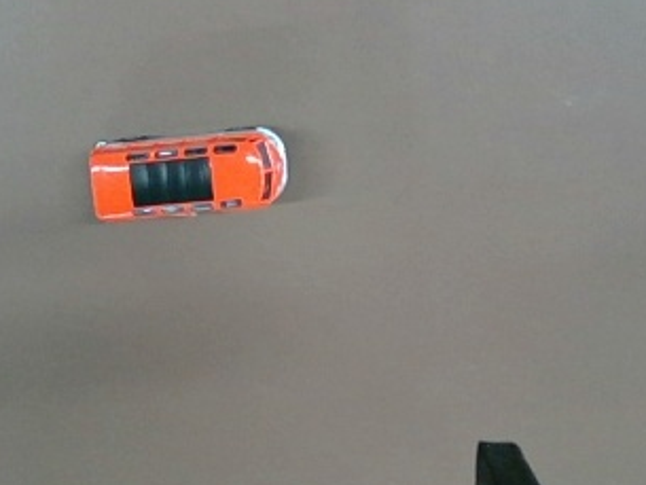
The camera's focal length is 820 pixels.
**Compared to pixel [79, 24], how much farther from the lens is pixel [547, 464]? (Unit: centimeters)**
around 8.1 cm

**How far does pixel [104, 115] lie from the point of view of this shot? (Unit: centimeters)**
around 53.8 cm

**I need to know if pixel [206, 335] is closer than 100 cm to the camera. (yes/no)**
yes

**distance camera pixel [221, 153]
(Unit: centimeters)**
around 49.8 cm

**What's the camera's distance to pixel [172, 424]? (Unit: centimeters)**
around 59.4 cm

